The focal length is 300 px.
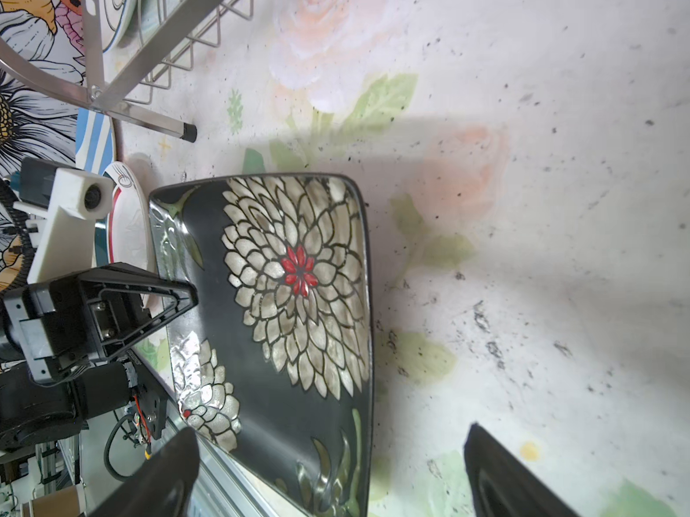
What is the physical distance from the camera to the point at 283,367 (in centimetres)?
18.6

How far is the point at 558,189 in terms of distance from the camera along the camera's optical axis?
13.1cm

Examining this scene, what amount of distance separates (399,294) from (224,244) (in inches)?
4.77

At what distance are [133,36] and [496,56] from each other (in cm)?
44.3

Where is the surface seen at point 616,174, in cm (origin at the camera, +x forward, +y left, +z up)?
(12.1, -10.4, 3.0)

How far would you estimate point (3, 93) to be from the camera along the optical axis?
45.6cm

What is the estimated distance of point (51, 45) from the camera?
1.603 feet

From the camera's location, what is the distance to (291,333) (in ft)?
0.584

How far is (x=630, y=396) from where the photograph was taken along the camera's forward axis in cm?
11.9

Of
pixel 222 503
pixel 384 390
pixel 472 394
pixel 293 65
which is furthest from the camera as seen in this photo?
pixel 222 503

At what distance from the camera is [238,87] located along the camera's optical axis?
25.4cm

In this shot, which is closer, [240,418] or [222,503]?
[240,418]

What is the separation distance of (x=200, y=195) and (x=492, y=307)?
18.7 centimetres

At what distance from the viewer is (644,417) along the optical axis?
0.116 metres

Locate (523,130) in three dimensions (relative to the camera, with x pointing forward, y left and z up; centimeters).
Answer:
(13.8, -7.8, 5.3)

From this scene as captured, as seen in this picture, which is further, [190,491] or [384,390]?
[384,390]

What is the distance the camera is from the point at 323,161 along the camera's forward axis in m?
0.203

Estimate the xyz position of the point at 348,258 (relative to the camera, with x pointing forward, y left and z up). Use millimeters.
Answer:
(139, -1, -1)

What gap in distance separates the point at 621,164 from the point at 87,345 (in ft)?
1.078

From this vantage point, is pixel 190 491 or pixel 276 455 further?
pixel 276 455

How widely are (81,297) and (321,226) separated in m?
0.199

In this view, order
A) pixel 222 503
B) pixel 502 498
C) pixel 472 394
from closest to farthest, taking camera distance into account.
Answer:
pixel 502 498 < pixel 472 394 < pixel 222 503

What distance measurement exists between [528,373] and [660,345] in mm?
45
